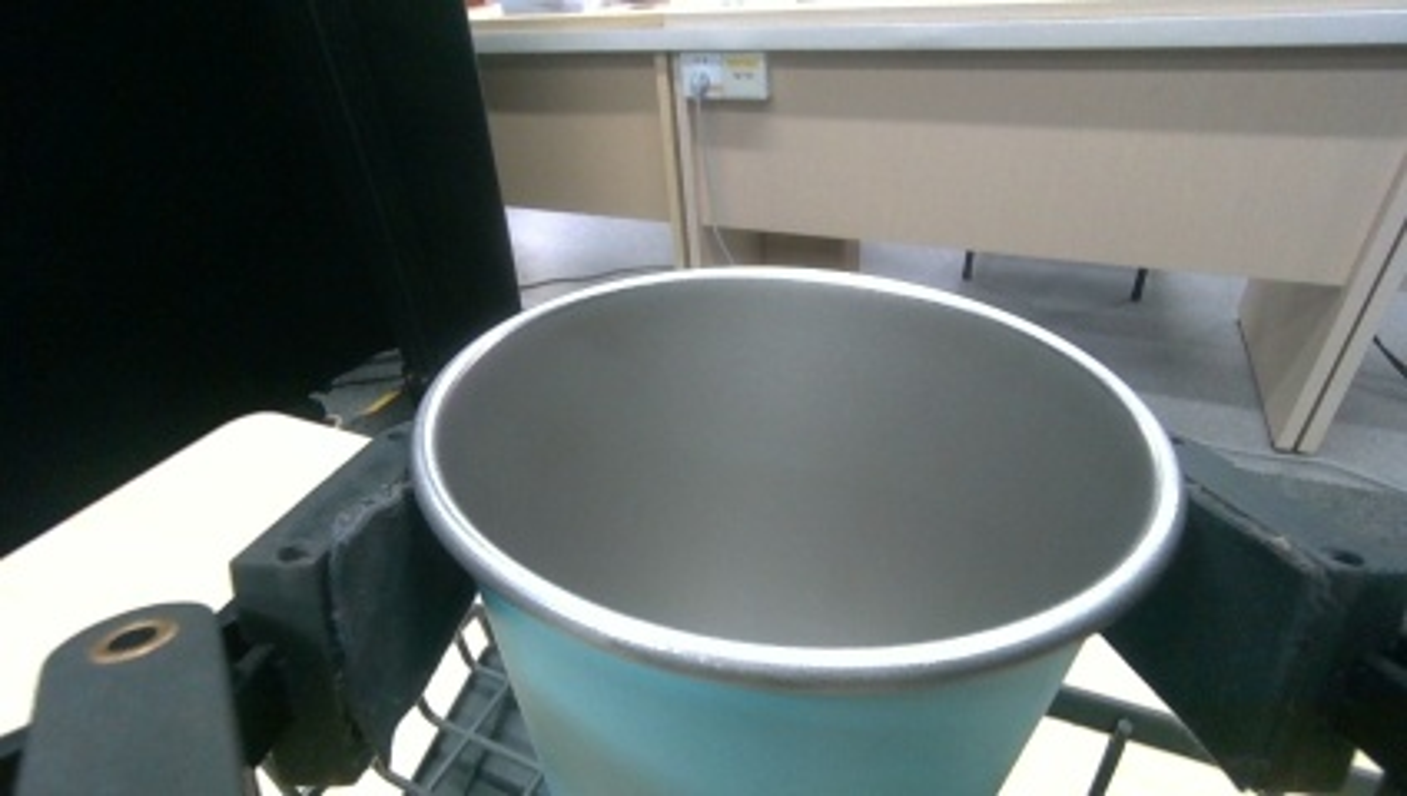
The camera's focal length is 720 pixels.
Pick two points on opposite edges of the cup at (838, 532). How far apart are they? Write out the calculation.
Physical span ~ 6.7 cm
Edge pixels: (436, 532), (1179, 532)
Apparent span = 1179 - 436 = 743 px
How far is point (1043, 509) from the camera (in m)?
0.093
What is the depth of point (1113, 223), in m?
1.215
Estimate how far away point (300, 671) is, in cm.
6.7
